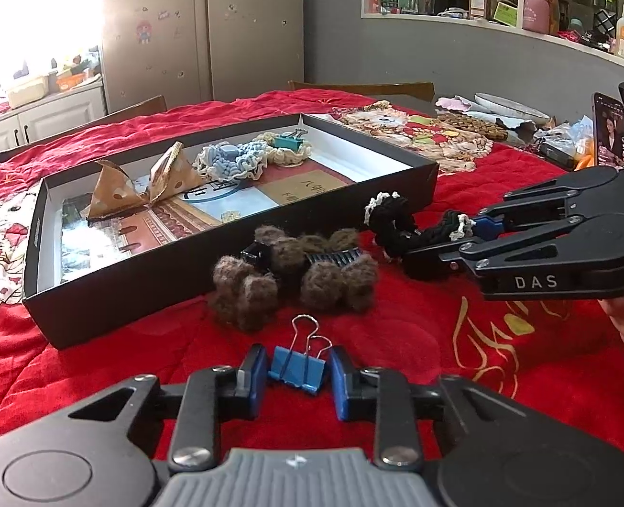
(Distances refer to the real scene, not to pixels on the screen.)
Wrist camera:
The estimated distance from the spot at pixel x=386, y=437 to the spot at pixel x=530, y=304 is 185 millimeters.
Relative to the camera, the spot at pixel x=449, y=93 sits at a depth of 1049 millimeters.
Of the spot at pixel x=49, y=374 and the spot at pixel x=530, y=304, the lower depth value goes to the spot at pixel x=49, y=374.
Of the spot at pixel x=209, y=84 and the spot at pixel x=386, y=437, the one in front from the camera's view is the spot at pixel x=386, y=437.
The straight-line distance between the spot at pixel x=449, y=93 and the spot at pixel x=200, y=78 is 983 millimeters.
